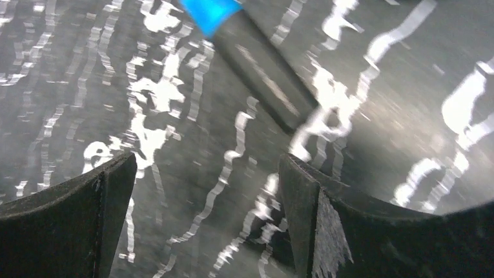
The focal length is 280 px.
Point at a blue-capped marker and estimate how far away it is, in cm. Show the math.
Location: (251, 55)
Edges: (230, 65), (265, 36)
Span in pixels = √((265 − 230)² + (65 − 36)²) = 45 px
True span ≈ 2.5 cm
Distance = focal length × true span / span in pixels = 280 × 2.5 / 45 = 15.6 cm
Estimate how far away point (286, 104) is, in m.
0.147
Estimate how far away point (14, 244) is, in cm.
6.1
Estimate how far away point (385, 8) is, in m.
0.140
